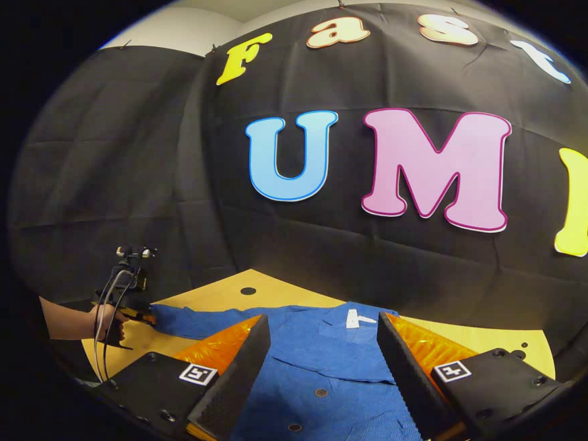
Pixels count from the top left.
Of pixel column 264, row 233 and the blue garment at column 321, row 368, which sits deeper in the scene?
Pixel column 264, row 233
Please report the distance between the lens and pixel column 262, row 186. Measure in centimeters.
70.4 cm
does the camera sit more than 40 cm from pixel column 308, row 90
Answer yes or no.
Yes
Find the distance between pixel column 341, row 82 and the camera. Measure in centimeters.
49.9 cm
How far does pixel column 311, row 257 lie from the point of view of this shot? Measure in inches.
26.4 in
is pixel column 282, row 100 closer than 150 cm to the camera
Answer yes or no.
Yes
